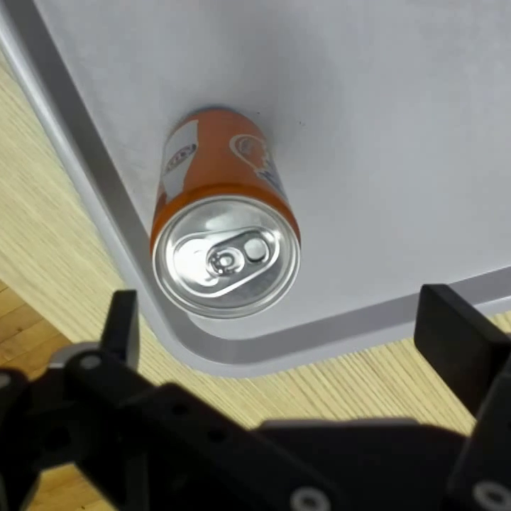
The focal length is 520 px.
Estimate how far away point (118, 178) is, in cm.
28.3
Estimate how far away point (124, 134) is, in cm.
27.2
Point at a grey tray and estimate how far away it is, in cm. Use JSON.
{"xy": [431, 163], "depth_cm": 27.7}
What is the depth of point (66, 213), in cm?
30.0
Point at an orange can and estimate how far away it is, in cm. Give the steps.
Position in the image: (225, 213)
Opposite edges: (154, 213), (292, 213)
Apparent size = 292 − 154 = 138 px
Physical size ≈ 5.0 cm
Distance from the camera = focal length × physical size ÷ apparent size = 520 × 5.0 ÷ 138 = 18.8 cm
